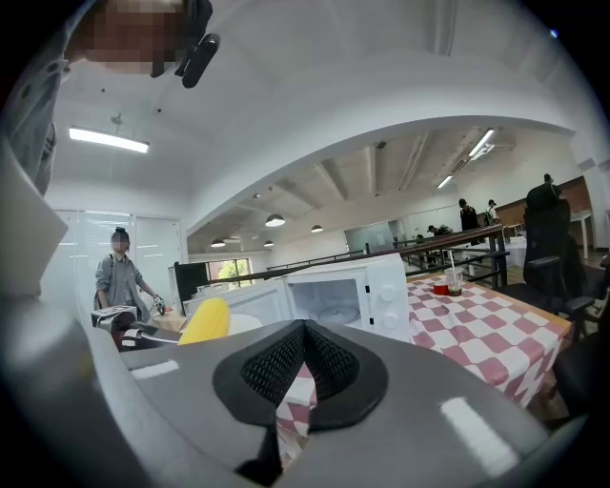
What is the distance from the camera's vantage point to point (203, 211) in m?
2.30

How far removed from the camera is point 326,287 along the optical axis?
720 mm

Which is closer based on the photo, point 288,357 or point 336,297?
point 288,357

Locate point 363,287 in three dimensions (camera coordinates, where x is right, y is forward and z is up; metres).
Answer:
(0.171, 0.399, -0.122)

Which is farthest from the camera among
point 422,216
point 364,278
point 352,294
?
point 422,216

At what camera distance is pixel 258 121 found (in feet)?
5.52

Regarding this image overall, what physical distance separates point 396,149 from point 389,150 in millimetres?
212

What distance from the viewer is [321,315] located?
1.923 ft

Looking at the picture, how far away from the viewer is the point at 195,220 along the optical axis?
244.4cm

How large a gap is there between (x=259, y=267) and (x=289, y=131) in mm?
4531

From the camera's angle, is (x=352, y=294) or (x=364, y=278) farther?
(x=352, y=294)

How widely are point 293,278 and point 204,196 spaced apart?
2.75 meters

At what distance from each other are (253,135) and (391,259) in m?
2.36

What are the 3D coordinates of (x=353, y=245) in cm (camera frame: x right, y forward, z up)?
(168.7, 496.2, 2.0)

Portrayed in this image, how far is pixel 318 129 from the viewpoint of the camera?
53.05 inches

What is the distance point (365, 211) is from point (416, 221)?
1.85 meters

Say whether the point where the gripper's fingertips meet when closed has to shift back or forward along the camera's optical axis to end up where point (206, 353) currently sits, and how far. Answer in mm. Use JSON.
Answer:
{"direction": "back", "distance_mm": 52}

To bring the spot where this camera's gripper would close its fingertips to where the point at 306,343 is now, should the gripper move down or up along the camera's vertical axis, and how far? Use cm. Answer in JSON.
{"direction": "down", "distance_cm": 2.0}

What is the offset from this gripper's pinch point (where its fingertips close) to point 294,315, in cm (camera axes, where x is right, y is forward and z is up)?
(-3.7, 46.0, -23.4)

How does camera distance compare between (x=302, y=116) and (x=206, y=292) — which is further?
(x=302, y=116)

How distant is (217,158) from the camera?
210.7 cm

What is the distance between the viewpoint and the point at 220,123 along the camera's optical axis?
1769 millimetres

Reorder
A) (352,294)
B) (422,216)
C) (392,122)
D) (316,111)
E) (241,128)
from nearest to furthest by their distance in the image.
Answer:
(352,294)
(392,122)
(316,111)
(241,128)
(422,216)

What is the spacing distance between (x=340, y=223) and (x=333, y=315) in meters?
4.71

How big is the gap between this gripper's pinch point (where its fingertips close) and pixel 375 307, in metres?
0.35

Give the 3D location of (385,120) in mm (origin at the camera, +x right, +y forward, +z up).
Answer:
(798, 1056, 1252)

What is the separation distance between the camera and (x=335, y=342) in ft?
0.24
